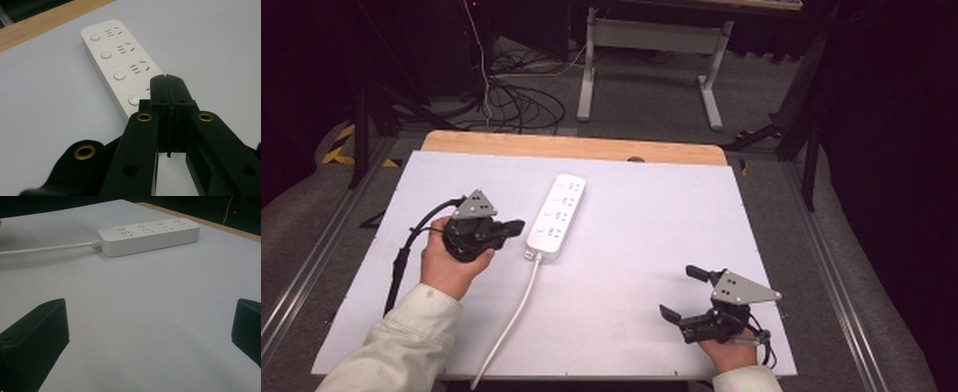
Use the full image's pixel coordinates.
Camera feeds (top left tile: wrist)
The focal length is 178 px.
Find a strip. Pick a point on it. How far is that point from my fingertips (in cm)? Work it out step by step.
Where the fingertips would meet: at (160, 90), depth ≈ 10.8 cm
Strip: at (117, 63), depth ≈ 23.5 cm
Forward = object depth − fingertip depth = 23.5 − 10.8 = 12.7 cm
Right of the fingertips ≈ -5.2 cm
Down from the fingertips ≈ -4.2 cm
Distance = √(forward² + right² + down²) = √(12.7² + (-5.2)² + (-4.2)²) = 14.4 cm
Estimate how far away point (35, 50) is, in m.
0.29
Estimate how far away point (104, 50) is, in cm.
24.4
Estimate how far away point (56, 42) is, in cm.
29.9
